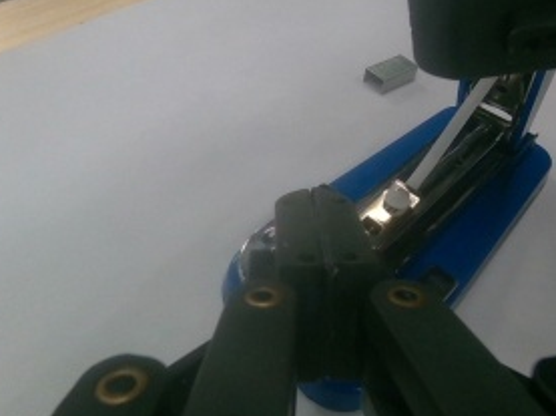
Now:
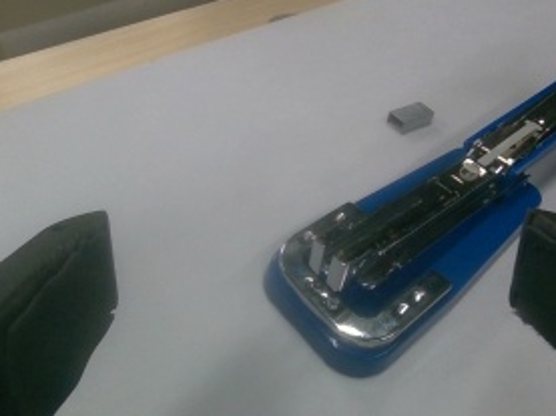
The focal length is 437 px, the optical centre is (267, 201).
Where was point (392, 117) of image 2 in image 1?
[369, 75]
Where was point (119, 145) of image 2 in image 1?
[37, 128]
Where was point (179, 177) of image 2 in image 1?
[113, 164]
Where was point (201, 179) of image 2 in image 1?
[141, 165]
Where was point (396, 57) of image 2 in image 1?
[369, 4]
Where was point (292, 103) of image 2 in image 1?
[250, 64]
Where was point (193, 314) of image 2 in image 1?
[131, 344]
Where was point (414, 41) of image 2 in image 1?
out of view
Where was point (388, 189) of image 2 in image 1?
[370, 163]
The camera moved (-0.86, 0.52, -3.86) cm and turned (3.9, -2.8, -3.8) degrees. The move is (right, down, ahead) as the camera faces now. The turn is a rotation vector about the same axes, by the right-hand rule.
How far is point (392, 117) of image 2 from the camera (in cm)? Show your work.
Same point in image 1: (369, 75)
Lens distortion: small
Corrected for the turn = (369, 75) rotated by (-3.9, 2.8, 3.8) degrees = (397, 113)
Parallax in x = 397 − 392 = 5 px, too small to triangulate
Depth ≈ 24.9 cm
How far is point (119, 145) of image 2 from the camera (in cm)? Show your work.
Same point in image 1: (37, 128)
Lens distortion: small
Corrected for the turn = (37, 128) rotated by (-3.9, 2.8, 3.8) degrees = (70, 146)
Parallax in x = 70 − 119 = -49 px
Pixels from centre = 70 − 267 = -197 px
Depth = (focal length × move right − pixels from centre × move ahead) ÷ parallax = (437 × (-0.86) − (-197) × (-3.86)) ÷ (-49) = (-375.82 − 760.42) ÷ (-49) = -1136.24 ÷ (-49) = 23.2 cm
